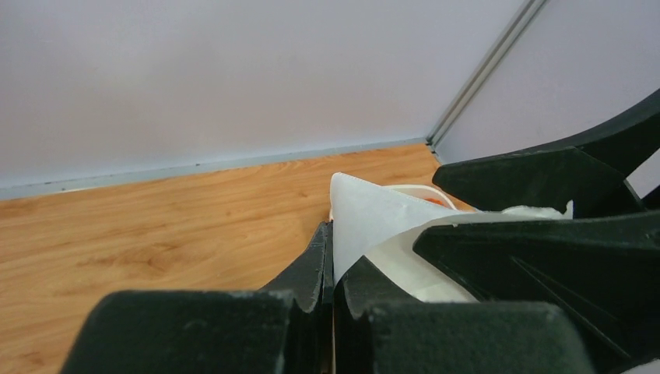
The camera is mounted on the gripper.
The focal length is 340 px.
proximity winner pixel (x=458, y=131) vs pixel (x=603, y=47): pixel (x=603, y=47)
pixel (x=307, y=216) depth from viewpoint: 64.1 cm
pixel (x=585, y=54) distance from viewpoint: 62.6 cm
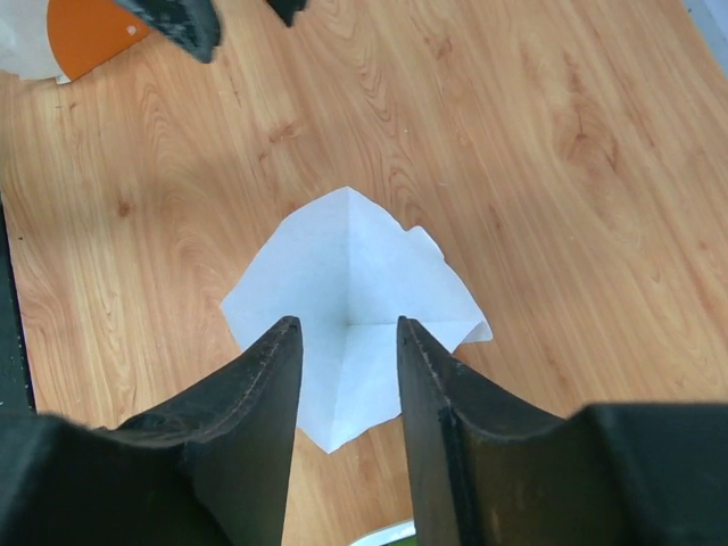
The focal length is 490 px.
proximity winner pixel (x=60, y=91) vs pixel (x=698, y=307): pixel (x=698, y=307)
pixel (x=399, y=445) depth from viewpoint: 40.7 cm
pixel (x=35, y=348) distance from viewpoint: 43.3 cm
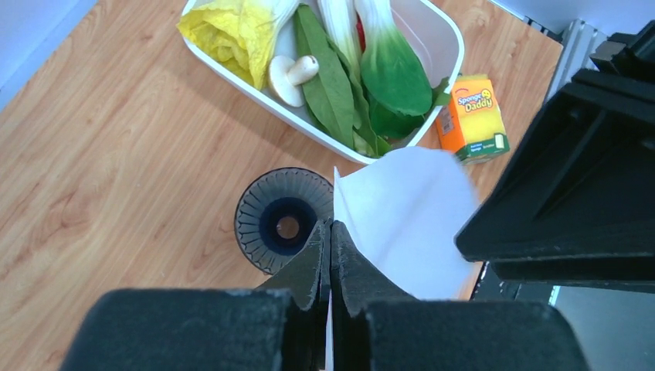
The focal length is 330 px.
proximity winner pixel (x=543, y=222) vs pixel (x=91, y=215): pixel (x=543, y=222)
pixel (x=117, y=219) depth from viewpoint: 44.1 cm
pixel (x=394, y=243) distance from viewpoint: 18.0 cm
